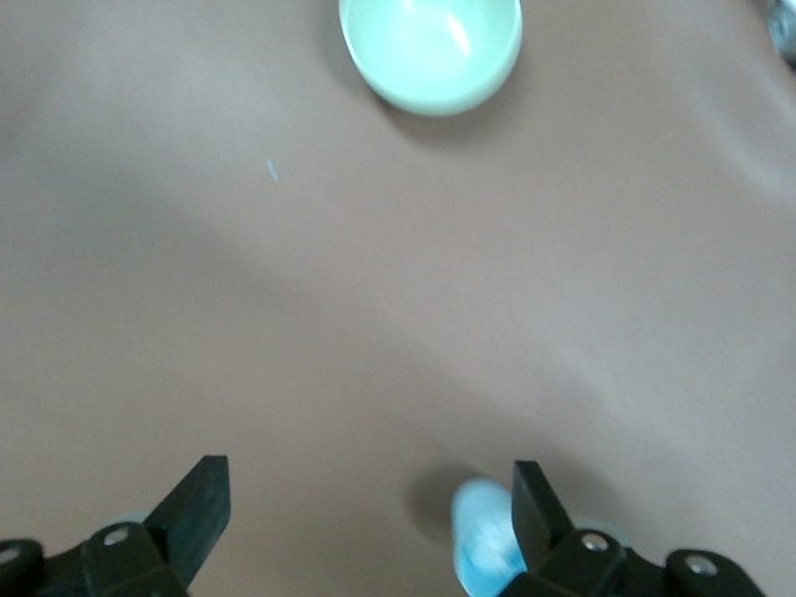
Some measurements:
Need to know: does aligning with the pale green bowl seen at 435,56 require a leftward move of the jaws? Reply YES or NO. NO
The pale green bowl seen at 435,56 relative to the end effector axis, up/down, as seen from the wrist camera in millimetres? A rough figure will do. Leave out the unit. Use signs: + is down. -247
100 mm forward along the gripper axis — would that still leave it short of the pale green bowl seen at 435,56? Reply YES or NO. YES
